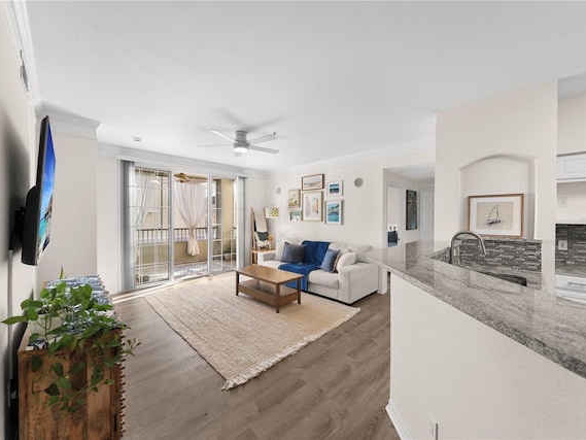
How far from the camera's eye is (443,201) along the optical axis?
2.65 metres

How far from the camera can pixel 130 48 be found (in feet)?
5.45

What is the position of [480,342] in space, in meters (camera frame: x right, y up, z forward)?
(0.64, -0.42, 0.85)

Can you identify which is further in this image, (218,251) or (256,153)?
(218,251)

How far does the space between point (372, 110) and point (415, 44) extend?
1.05 meters

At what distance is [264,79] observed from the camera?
204 cm

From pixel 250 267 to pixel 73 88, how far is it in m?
3.19

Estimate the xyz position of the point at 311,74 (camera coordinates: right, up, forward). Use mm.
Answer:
(146, 1178, 1989)

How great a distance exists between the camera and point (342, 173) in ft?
15.9

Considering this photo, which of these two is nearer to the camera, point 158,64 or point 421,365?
point 421,365

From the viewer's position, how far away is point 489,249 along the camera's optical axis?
2.39 metres

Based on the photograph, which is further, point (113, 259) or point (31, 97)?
point (113, 259)

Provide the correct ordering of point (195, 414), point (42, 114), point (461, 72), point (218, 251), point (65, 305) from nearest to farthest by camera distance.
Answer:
1. point (65, 305)
2. point (195, 414)
3. point (461, 72)
4. point (42, 114)
5. point (218, 251)

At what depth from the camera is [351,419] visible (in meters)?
1.64

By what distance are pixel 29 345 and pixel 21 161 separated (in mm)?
1040

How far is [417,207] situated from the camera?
6103mm

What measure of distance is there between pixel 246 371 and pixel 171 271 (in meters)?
3.30

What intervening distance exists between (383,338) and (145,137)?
412 cm

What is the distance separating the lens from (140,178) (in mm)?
4368

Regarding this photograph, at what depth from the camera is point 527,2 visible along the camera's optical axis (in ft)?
4.45

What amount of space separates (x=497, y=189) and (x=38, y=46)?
3.89m

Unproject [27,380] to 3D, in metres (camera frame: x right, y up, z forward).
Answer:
(-1.17, -0.71, 1.04)

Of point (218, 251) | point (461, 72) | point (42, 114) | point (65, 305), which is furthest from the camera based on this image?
point (218, 251)
